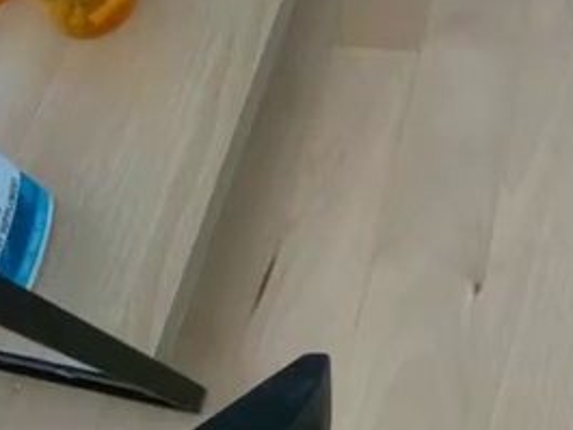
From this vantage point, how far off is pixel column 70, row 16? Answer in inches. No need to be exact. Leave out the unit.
12

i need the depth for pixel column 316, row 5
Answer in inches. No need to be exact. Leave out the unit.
14

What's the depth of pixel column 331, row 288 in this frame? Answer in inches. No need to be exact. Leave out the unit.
11

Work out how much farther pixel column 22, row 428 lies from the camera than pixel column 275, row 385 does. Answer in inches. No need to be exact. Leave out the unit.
8

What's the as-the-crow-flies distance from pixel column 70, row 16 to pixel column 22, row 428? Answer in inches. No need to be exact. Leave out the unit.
7

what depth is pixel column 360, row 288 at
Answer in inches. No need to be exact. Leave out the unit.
11

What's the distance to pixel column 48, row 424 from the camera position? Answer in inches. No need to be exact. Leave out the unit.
12

